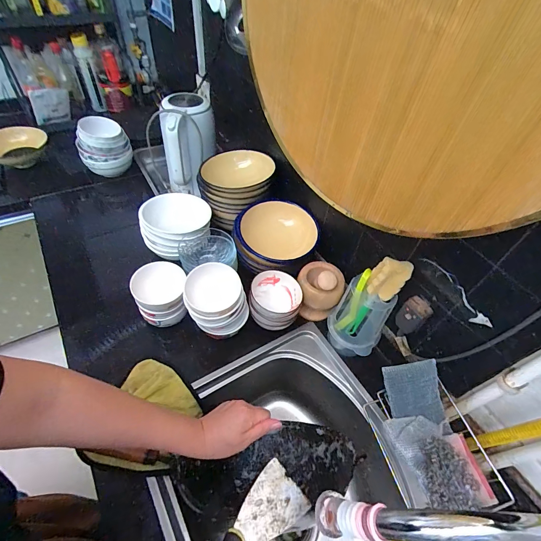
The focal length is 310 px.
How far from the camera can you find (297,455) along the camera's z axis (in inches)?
17.75

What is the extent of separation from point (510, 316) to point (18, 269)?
1.350 metres

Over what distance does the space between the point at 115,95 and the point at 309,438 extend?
4.225 ft

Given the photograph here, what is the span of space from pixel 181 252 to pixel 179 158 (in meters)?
0.267

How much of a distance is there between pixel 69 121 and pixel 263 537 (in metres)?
1.300

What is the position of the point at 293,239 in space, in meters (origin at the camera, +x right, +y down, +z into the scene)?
(0.056, -0.074, 0.746)

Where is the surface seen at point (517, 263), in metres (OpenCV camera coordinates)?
(0.326, -0.009, 0.413)

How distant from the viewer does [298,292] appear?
0.682 m

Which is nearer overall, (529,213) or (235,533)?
(529,213)

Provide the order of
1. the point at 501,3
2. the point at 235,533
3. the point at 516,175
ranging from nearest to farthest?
the point at 501,3
the point at 516,175
the point at 235,533

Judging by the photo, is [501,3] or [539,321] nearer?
[501,3]

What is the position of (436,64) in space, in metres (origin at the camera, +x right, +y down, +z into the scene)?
(0.158, -0.196, 0.298)

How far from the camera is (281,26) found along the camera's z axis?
41.2cm

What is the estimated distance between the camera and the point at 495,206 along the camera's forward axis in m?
0.322

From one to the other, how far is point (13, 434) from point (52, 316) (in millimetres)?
1171

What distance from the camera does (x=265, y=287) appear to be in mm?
689

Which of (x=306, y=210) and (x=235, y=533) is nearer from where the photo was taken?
(x=235, y=533)

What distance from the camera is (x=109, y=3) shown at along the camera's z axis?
1.033 metres

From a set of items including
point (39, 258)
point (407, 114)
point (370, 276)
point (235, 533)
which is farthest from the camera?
point (39, 258)

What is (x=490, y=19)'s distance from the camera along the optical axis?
0.255 meters

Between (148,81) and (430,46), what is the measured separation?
1.239m

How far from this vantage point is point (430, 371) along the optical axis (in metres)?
0.482

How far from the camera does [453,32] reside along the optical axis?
0.275 meters
